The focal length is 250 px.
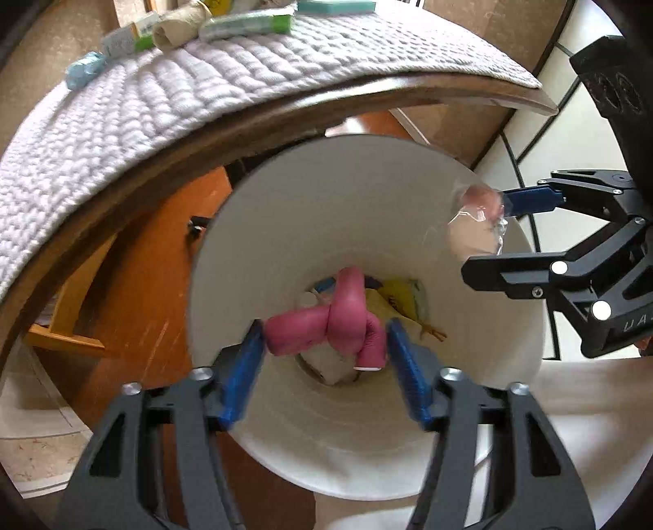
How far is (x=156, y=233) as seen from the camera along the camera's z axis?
90.3 cm

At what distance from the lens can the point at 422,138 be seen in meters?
1.16

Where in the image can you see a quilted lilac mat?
[203, 82]

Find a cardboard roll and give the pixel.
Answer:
(179, 27)

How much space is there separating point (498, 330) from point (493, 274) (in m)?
0.14

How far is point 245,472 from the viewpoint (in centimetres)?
65.9

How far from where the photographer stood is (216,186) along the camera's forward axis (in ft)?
3.27

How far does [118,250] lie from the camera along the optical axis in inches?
33.73

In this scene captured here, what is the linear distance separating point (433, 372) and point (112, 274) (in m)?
1.24

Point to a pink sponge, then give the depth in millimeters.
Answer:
[477, 228], 97 millimeters

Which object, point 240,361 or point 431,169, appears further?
point 431,169

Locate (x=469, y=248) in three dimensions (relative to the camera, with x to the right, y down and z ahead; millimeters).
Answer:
(61, -8, 93)

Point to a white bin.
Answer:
[326,195]

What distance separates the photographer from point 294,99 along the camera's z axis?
87 millimetres

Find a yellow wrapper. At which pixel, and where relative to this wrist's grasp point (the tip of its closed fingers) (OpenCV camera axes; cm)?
(402,294), offset (9.6, -0.2, 16.2)

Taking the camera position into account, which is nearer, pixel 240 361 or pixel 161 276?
pixel 240 361

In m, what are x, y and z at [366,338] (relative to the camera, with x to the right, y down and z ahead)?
(0.018, 0.030, 0.102)

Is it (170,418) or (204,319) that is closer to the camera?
(170,418)

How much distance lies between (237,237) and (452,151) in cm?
135.1

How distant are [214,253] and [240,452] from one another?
91.0 centimetres

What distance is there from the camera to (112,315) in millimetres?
790

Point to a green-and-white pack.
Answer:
(249, 24)

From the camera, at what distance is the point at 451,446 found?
0.04 metres
